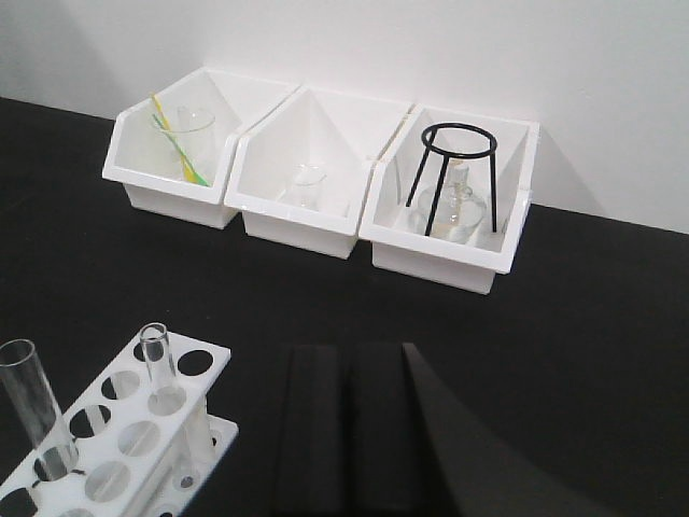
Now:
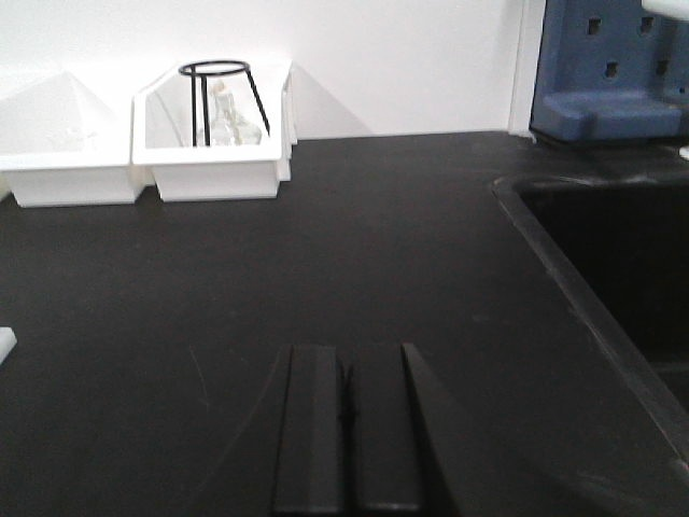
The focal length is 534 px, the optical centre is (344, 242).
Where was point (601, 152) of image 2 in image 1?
out of view
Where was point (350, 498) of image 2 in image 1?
on the gripper
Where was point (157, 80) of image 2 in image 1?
[397, 131]
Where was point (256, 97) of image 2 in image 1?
[493, 173]
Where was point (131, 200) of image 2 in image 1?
[345, 256]
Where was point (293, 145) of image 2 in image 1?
hidden
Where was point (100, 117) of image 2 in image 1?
[328, 139]
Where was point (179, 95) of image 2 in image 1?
[411, 146]
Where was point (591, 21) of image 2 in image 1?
out of view
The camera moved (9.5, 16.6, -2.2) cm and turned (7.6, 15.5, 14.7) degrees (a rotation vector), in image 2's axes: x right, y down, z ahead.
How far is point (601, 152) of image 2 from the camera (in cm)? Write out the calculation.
Same point in image 1: out of view, so can't triangulate
Estimated depth ≈ 69.0 cm
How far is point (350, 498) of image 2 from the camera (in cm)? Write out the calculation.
Same point in image 1: it moves with the camera, so can't triangulate
Estimated depth ≈ 7.3 cm
